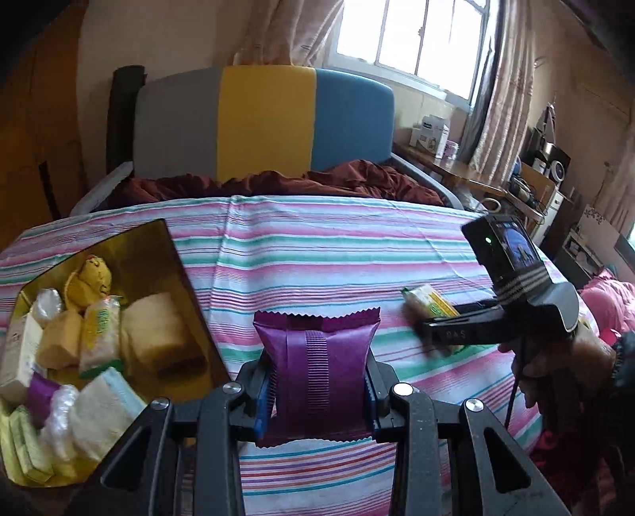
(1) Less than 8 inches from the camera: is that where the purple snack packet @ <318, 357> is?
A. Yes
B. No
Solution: A
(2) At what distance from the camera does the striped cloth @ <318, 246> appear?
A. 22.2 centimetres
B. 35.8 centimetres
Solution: B
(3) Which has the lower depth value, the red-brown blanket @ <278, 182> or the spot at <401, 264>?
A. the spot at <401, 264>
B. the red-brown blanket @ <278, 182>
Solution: A
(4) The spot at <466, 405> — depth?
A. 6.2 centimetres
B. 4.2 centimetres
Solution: A
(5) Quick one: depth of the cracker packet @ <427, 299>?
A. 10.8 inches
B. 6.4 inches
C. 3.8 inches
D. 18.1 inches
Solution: A
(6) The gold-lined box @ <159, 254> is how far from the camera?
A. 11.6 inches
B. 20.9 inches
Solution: A
